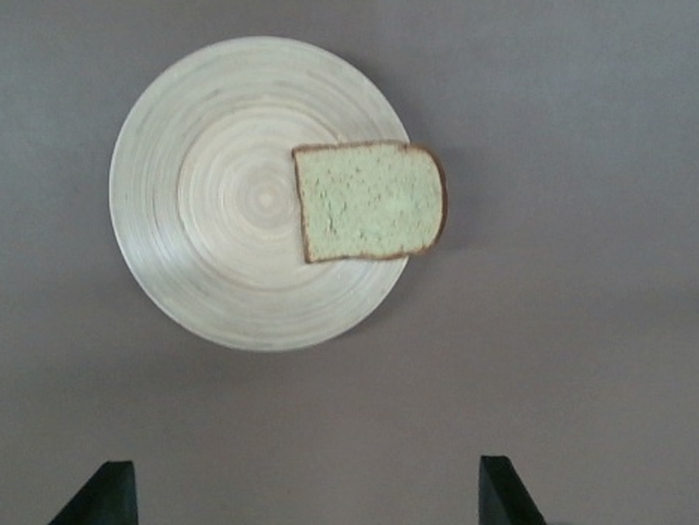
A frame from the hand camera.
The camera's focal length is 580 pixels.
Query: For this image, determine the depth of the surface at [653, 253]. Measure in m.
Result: ~0.582 m.
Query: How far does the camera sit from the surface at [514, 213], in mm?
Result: ~586 mm.
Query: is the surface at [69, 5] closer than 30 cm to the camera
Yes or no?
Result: No.
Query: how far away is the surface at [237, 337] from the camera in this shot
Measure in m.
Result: ~0.594 m.
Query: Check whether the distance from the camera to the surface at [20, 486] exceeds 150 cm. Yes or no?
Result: No.
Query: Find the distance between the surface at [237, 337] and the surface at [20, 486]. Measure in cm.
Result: ~33.2 cm.
